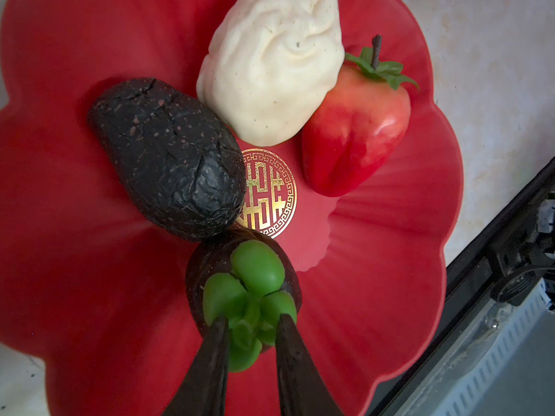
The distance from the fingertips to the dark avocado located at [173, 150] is 7.4 cm.
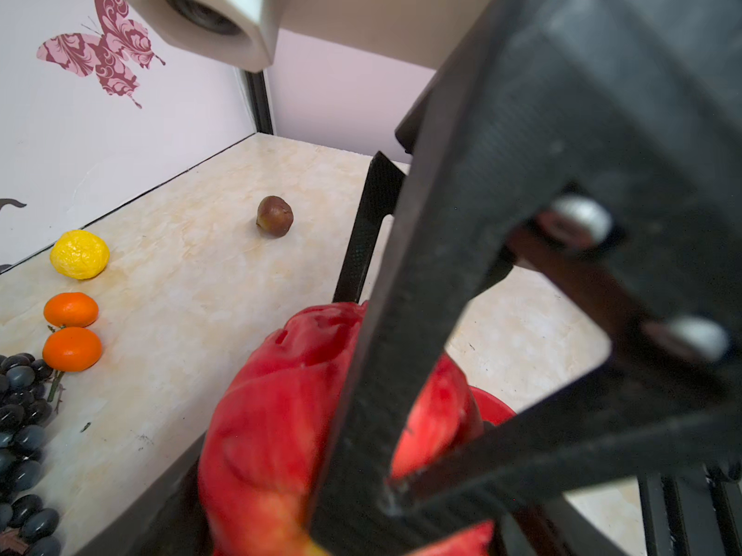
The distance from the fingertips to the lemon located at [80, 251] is 42.8 cm.
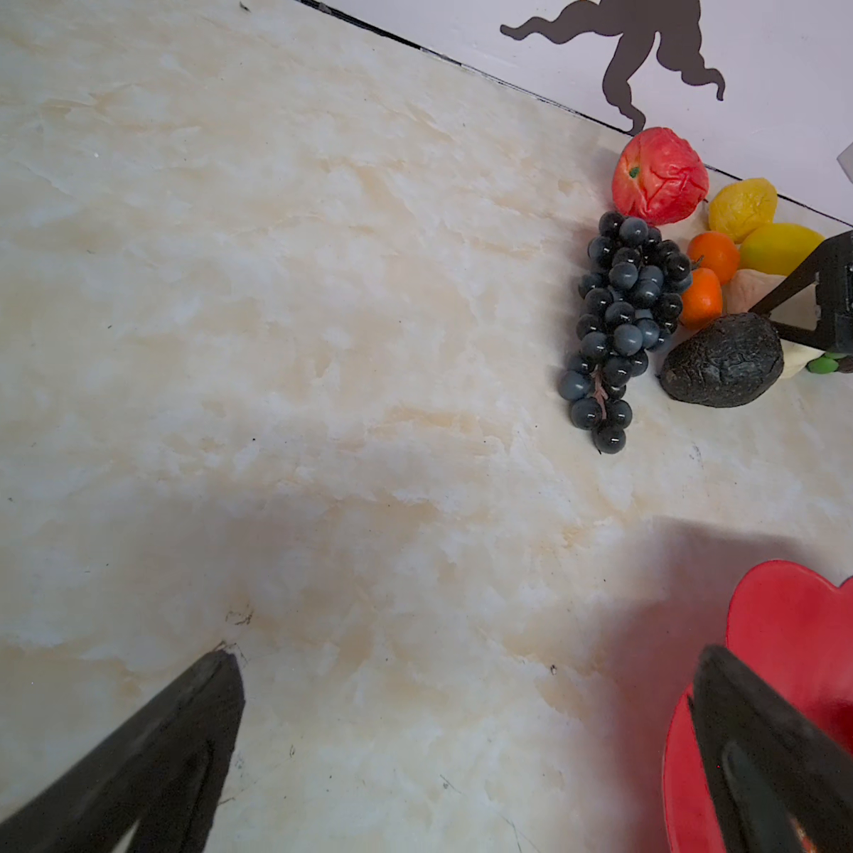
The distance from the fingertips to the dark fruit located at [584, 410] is 21.2 cm.
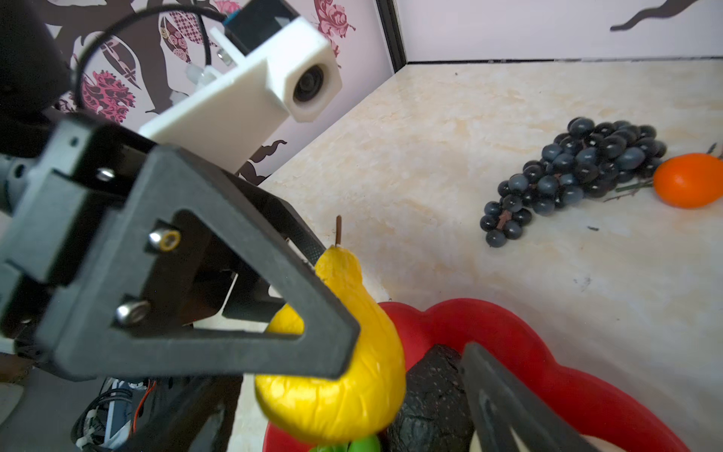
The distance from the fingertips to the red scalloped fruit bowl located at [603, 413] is 15.4 cm.
